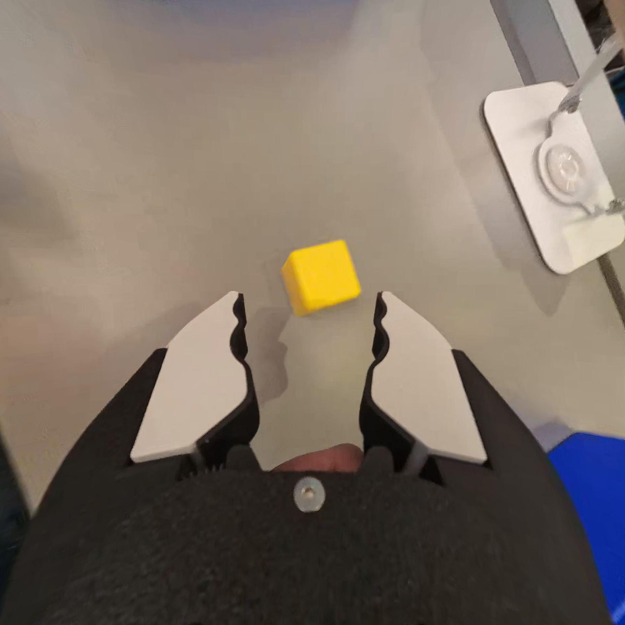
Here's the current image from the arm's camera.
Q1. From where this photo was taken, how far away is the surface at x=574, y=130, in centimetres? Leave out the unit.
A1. 34

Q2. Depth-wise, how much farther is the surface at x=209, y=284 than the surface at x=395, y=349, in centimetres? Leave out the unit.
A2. 11

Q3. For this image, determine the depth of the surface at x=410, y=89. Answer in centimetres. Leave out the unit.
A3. 28

